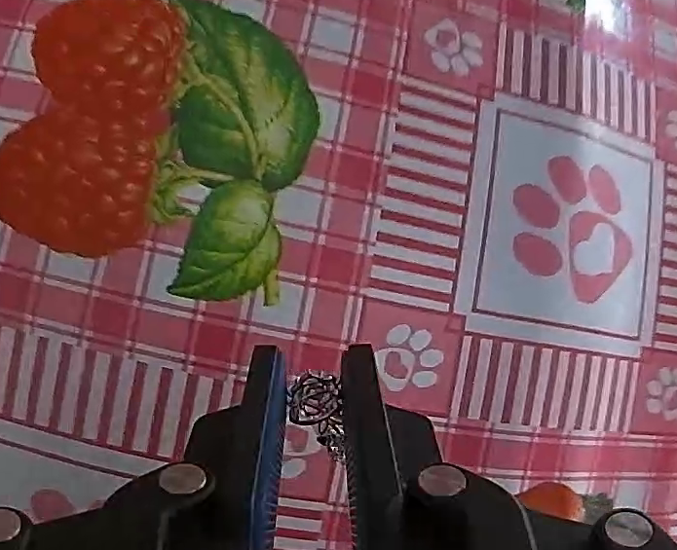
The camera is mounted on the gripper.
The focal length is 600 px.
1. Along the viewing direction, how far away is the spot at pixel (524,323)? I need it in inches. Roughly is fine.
about 7 inches
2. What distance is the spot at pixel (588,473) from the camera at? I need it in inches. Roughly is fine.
about 7 inches
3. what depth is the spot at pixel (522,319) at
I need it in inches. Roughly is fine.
about 7 inches
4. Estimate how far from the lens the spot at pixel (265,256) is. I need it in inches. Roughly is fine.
about 6 inches
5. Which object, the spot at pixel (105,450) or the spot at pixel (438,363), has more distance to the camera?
the spot at pixel (438,363)
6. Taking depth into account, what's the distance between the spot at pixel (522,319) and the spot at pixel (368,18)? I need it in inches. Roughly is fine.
about 4 inches
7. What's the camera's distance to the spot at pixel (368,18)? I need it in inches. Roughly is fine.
about 7 inches
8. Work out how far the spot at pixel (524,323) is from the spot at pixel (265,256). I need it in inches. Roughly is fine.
about 3 inches
